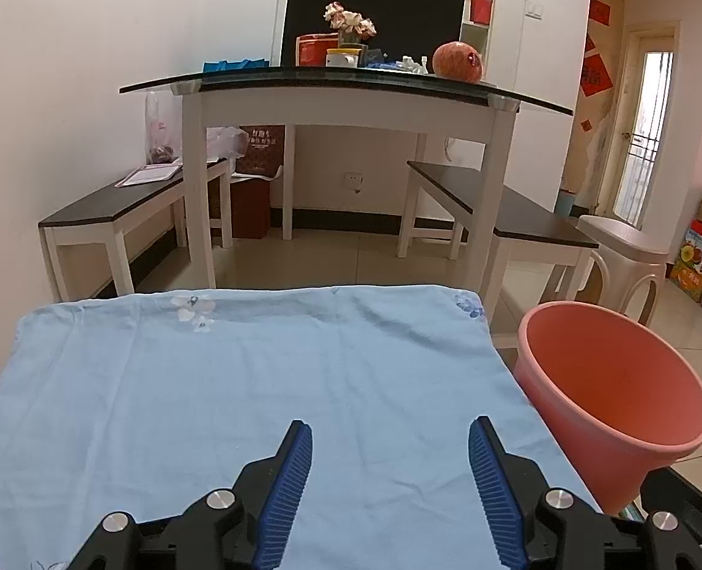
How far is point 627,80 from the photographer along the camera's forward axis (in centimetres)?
228.6

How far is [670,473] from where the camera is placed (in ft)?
0.26

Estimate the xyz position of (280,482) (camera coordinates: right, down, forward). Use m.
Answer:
(-0.019, 0.049, 0.085)

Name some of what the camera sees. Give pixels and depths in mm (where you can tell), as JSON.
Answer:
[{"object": "salmon-pink bin", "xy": [621, 392], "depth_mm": 358}, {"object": "light blue flowered cloth", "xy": [217, 392], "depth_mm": 284}, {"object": "white glass-topped dining table", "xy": [346, 90]}, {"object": "pomelo", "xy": [457, 60], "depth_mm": 502}]

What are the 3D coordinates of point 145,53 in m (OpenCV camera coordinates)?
(-0.851, -0.960, 1.144)

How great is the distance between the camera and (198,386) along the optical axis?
28.7 centimetres

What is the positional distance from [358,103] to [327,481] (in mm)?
627

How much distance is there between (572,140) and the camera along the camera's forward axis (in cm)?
272.1

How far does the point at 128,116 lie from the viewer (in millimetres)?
1184

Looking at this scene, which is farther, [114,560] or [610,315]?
[610,315]

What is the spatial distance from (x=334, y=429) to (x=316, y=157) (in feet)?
5.78

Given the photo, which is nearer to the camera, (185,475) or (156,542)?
(156,542)

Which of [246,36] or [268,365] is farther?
[246,36]

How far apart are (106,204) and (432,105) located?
0.89m

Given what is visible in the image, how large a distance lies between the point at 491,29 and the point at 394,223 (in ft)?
3.86

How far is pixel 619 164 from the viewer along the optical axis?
264.1 cm

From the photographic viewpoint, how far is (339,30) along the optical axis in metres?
1.20

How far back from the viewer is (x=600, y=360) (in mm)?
374
